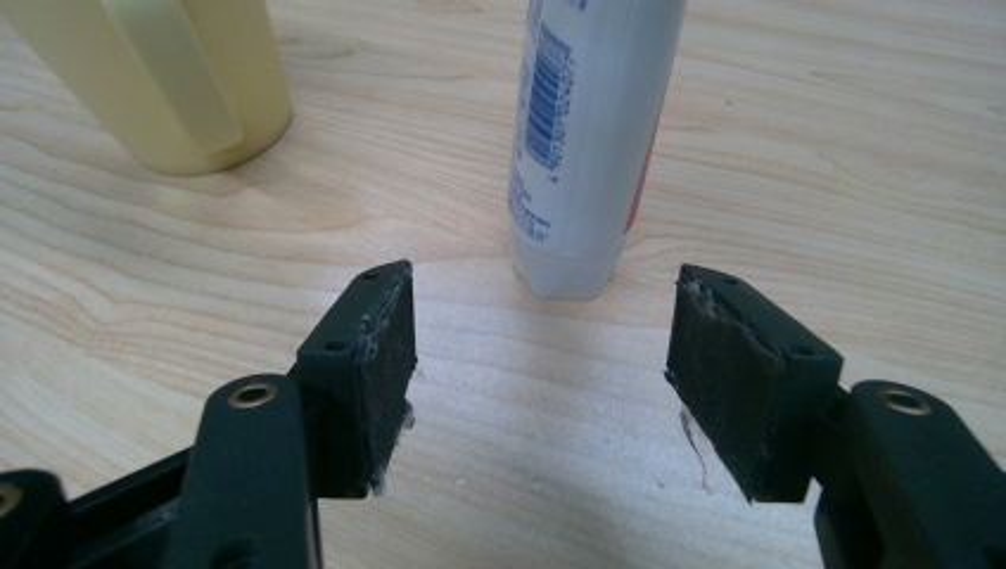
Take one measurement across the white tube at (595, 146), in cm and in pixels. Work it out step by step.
Real size ≈ 3.3 cm
Opposite edges: (515, 138), (649, 153)
Size in pixels = sqrt((649 - 515)^2 + (153 - 138)^2) = 135 px
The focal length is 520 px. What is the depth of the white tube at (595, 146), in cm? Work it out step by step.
Depth = focal length * real size / size in pixels = 520 * 3.3 / 135 = 12.7 cm
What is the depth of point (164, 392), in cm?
15.4
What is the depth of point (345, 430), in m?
0.07
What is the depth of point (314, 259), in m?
0.18
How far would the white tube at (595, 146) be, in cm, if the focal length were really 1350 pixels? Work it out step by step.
Depth = focal length * real size / size in pixels = 1350 * 3.3 / 135 = 33.0 cm
